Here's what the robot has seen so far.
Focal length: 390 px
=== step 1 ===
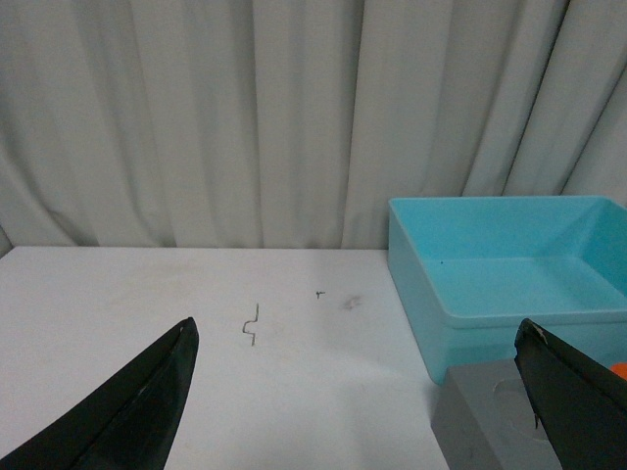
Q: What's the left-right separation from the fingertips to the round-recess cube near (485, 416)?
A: 11.3cm right
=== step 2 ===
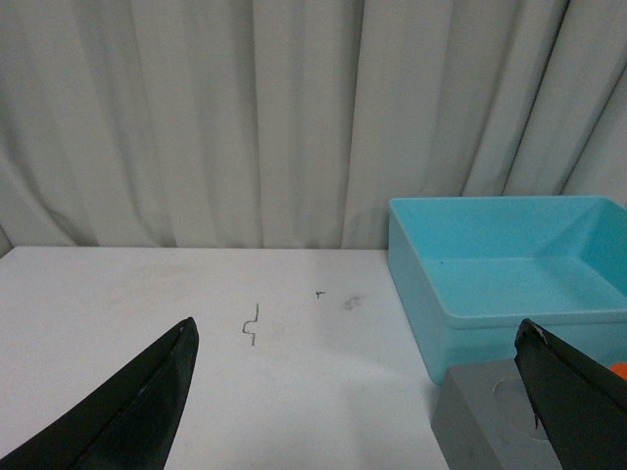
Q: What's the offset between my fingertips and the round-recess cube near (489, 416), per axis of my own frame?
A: 11.7cm right / 17.6cm down / 9.8cm forward
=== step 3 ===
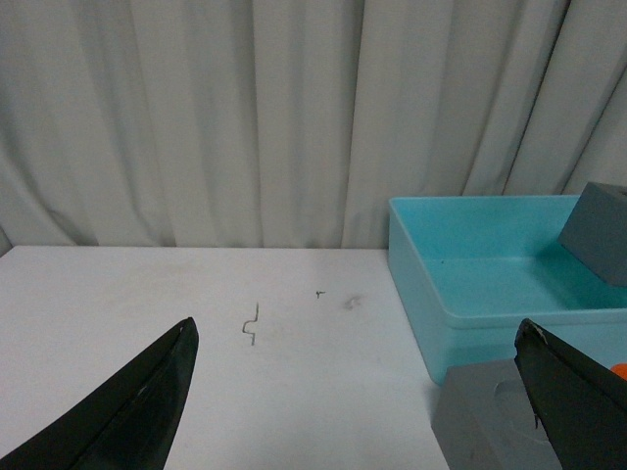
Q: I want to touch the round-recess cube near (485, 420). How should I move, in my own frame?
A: 11.2cm right / 17.5cm down / 9.4cm forward
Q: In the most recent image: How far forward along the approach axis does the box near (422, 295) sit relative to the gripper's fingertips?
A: 24.4cm
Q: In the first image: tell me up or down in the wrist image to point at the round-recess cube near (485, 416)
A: down
